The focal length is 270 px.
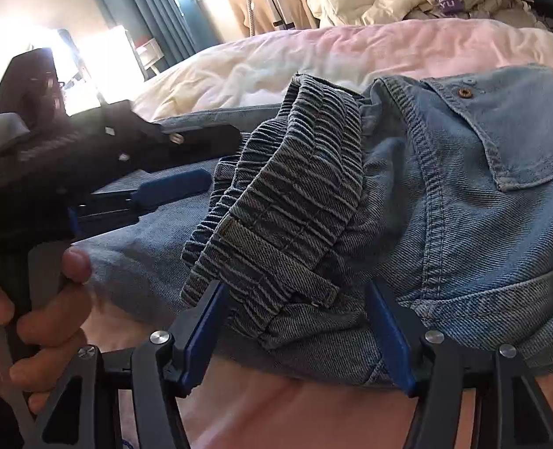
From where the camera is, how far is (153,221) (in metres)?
0.213

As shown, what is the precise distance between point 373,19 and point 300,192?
0.860m

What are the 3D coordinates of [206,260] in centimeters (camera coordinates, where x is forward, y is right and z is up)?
(13.0, -3.5, -1.8)

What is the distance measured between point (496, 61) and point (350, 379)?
391 mm

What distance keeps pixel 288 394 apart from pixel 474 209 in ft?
0.465

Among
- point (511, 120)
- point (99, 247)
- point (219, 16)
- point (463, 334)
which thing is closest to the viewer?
point (463, 334)

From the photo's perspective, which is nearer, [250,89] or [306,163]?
[306,163]

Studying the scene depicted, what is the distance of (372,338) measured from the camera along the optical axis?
110 millimetres

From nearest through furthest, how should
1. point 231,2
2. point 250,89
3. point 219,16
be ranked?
point 250,89 → point 231,2 → point 219,16

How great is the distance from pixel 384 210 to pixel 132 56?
55.35 inches

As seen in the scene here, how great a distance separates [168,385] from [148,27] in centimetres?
195.6

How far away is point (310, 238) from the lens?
129mm

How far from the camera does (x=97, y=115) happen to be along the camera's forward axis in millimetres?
77

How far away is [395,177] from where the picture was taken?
0.470ft

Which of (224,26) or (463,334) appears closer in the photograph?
(463,334)

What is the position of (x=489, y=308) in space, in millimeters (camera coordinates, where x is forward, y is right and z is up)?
(88, 94, -39)

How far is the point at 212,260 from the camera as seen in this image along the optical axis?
130mm

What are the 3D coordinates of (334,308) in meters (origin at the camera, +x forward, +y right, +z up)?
(0.122, 0.027, -0.040)

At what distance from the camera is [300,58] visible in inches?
13.34

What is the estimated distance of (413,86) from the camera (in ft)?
0.565

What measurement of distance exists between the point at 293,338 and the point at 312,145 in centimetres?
9.7

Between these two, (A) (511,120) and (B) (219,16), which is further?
(B) (219,16)

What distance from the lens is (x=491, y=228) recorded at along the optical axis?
0.108 meters
